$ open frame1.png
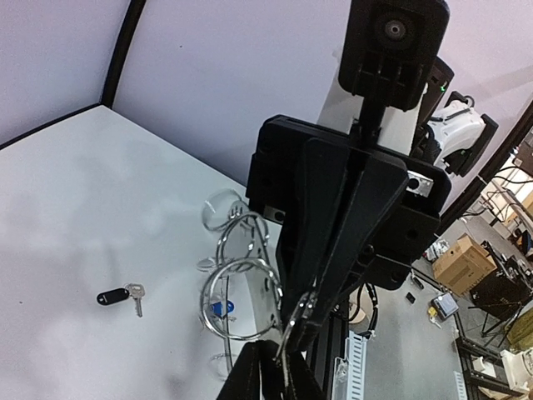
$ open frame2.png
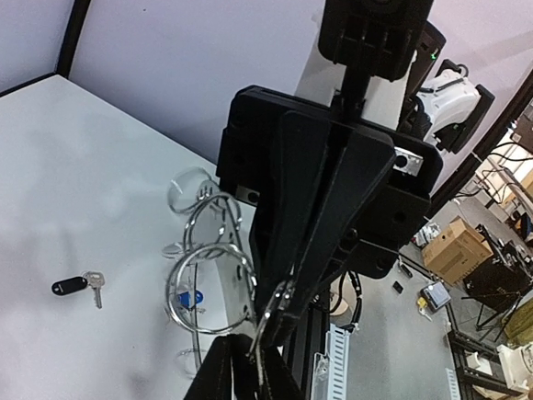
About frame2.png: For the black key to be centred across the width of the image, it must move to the right.
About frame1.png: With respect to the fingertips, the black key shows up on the left side of the frame.
